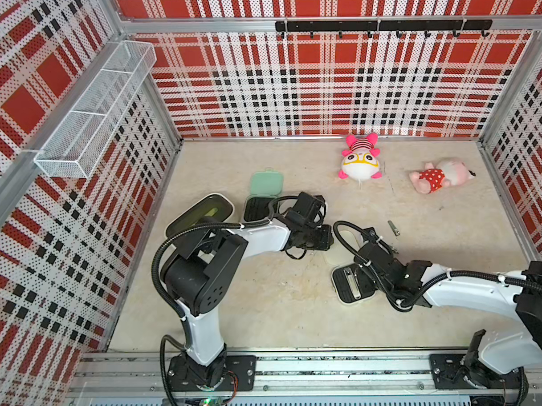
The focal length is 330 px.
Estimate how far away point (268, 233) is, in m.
0.630
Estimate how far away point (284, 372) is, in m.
0.762
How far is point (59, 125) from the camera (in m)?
0.672
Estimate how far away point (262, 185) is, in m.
1.100
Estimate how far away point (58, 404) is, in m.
0.707
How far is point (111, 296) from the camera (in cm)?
89.0
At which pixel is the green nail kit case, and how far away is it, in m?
(267, 184), 1.103 m
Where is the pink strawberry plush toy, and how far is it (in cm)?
(432, 178), 104.1 cm
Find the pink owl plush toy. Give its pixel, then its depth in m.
(360, 158), 1.065 m
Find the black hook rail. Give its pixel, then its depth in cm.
(368, 26), 90.1 cm
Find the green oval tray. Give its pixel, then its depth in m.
(213, 207), 0.969 m
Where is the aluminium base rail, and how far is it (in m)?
(293, 391), 0.746 m
